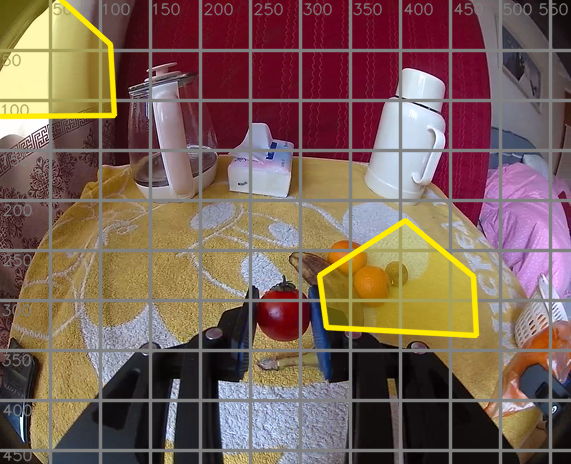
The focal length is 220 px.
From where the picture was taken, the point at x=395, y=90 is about 62 cm away.
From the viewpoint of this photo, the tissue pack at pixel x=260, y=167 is 30 cm away.
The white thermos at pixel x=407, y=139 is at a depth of 29 cm.
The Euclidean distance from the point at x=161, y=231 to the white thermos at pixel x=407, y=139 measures 39 cm.
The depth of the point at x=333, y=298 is 18 cm.
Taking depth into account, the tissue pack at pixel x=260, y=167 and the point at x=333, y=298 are 21 cm apart.
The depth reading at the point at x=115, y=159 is 67 cm.
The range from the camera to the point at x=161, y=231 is 24 cm.
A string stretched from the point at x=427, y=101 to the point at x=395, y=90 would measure 54 cm.
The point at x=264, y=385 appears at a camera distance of 14 cm.
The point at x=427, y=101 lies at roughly 25 cm from the camera.
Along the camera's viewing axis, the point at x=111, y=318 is 15 cm out.
